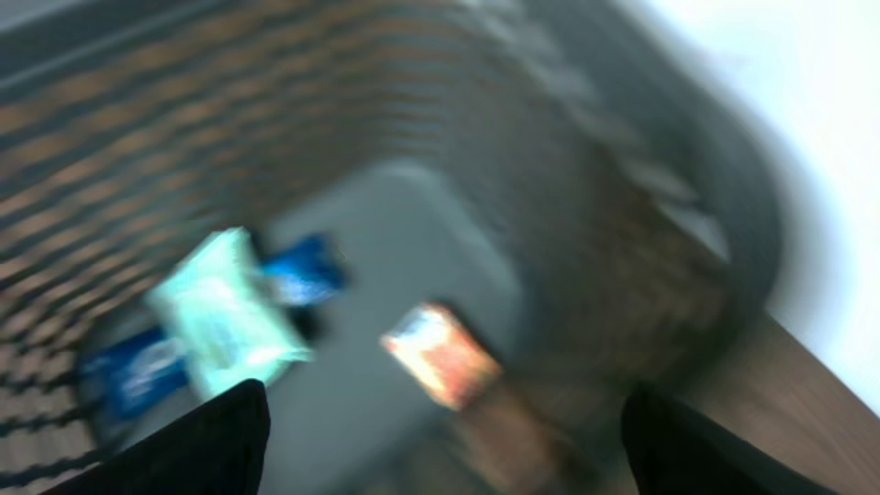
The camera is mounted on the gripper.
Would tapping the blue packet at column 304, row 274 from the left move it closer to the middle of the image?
Yes.

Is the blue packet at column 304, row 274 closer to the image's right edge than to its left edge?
No.

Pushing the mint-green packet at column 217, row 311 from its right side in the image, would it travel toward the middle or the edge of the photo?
The edge.

